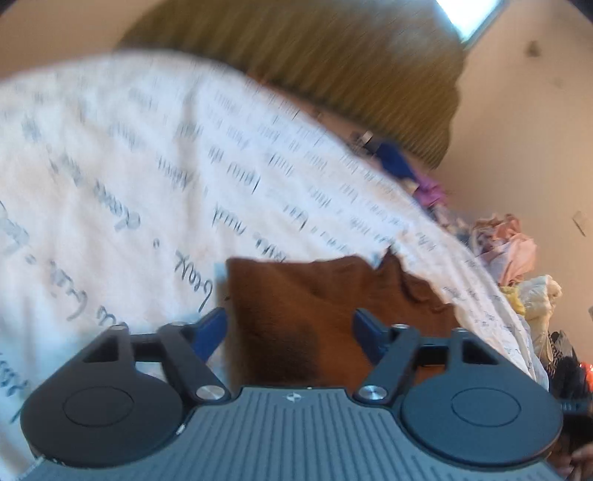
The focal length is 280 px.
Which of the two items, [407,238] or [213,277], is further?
[407,238]

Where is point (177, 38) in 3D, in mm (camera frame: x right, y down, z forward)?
(-321, -595, 558)

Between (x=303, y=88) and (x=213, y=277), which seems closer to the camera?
(x=213, y=277)

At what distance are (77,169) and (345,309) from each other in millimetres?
252

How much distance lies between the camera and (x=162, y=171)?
0.209 meters

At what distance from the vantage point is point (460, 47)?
96.5cm

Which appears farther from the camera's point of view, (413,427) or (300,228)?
(300,228)

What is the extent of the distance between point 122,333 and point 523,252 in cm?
113.8

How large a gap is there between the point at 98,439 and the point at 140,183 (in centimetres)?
19.4

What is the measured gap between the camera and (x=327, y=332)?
20.3 centimetres

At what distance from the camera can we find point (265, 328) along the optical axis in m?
0.172

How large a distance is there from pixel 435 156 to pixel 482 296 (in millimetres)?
1658

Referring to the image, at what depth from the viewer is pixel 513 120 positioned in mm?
1402

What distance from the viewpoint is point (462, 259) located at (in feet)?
1.746

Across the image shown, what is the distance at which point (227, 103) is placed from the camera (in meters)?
0.358

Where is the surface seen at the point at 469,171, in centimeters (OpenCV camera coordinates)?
(136.5, -61.2, 175.4)

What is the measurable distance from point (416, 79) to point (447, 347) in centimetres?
143.7

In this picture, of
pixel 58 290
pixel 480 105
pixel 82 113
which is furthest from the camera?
pixel 480 105

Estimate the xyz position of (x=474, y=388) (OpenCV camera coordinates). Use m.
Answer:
(0.048, 0.037, 0.055)

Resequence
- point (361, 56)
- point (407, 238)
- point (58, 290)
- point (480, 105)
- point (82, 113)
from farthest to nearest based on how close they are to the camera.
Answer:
point (480, 105) → point (361, 56) → point (407, 238) → point (82, 113) → point (58, 290)

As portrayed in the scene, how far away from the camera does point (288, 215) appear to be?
28.5 cm

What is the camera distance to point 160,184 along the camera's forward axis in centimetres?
20.1
